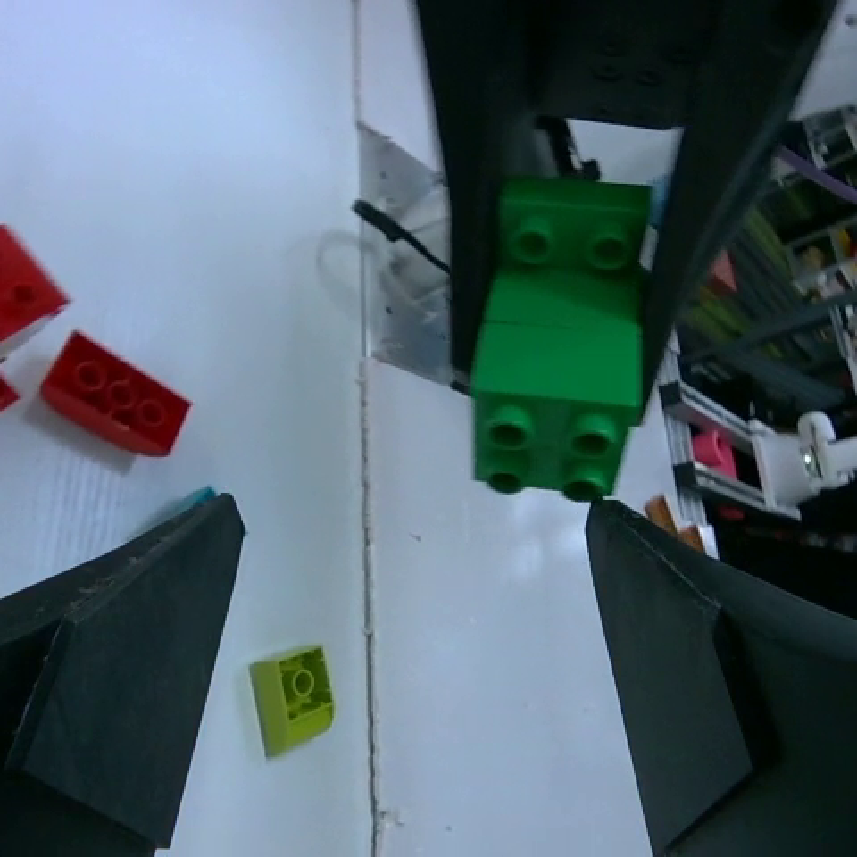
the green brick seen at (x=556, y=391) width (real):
3.2 cm
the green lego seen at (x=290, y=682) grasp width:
3.7 cm
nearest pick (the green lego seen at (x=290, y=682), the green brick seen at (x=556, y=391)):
the green brick
